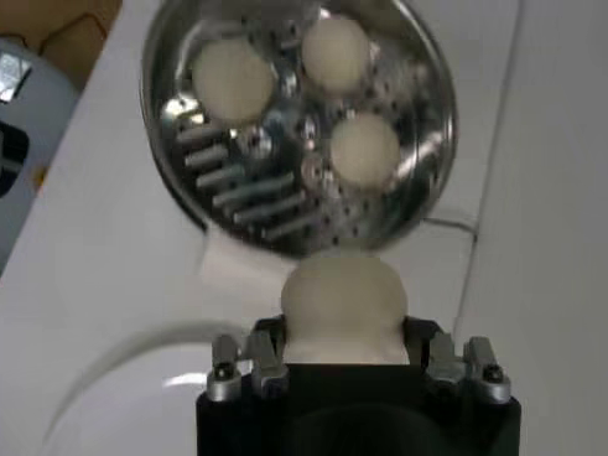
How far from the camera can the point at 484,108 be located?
2.207ft

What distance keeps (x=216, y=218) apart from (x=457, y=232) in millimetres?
413

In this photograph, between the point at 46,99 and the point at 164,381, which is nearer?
the point at 164,381

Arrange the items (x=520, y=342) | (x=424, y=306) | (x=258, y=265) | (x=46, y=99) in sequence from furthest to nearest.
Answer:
(x=46, y=99) > (x=424, y=306) > (x=520, y=342) > (x=258, y=265)

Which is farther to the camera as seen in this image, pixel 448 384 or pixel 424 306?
pixel 424 306

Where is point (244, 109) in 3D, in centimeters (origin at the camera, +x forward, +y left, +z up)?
(40.8, 5.8, 11.6)

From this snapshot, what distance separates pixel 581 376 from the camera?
40.1 cm

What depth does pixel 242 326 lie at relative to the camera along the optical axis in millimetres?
533

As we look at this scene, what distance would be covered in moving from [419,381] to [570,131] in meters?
0.522

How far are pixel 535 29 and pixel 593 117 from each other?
26.6 cm

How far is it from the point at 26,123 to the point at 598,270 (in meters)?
1.132

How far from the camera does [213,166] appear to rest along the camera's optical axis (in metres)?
0.407

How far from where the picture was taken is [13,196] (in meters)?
0.944

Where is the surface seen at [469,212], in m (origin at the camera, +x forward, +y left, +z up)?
(0.639, -0.264, 0.025)

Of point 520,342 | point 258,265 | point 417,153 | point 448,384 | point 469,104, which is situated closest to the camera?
point 448,384

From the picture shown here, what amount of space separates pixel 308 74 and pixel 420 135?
13.7cm

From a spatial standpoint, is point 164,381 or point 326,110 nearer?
point 326,110

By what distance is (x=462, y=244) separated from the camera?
629 millimetres

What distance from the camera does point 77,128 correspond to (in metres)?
0.521

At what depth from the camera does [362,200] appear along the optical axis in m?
0.427

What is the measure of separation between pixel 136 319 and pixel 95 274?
7.1 cm

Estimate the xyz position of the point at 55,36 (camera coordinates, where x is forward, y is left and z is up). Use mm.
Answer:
(1263, 741, 571)

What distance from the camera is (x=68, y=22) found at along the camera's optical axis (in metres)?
1.278
